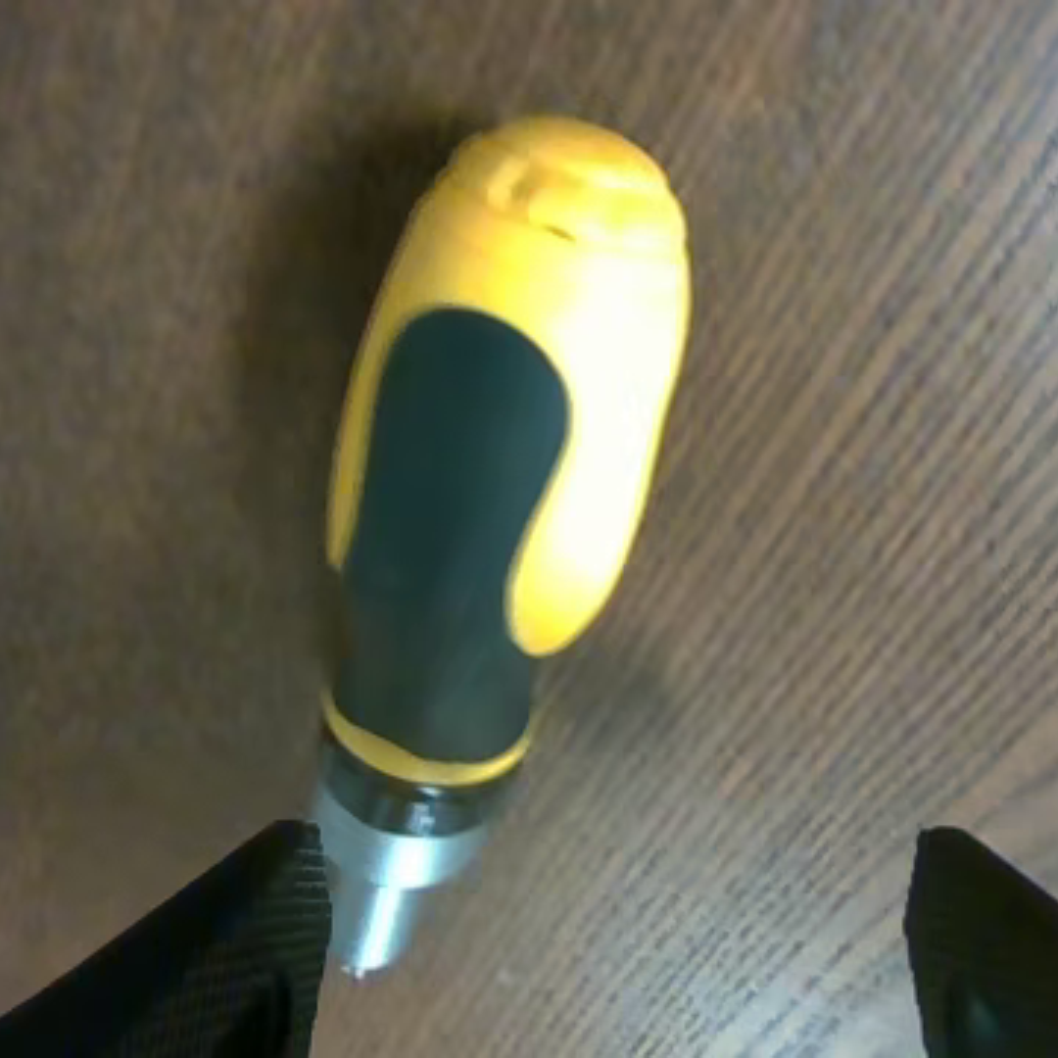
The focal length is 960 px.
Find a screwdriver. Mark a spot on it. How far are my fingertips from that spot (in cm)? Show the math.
Where the fingertips would meet: pixel (612, 876), depth ~ 9.5 cm
Screwdriver: pixel (527, 321), depth ~ 8.8 cm
Ahead = object depth - fingertip depth = 8.8 - 9.5 = -0.7 cm
Right of the fingertips ~ -0.8 cm
Down from the fingertips ~ -5.4 cm
Total distance = sqrt(ahead**2 + right**2 + down**2) = sqrt((-0.7)**2 + (-0.8)**2 + (-5.4)**2) = 5.5 cm
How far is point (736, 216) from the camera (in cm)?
10.4
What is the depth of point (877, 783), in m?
0.132
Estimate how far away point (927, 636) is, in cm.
12.3
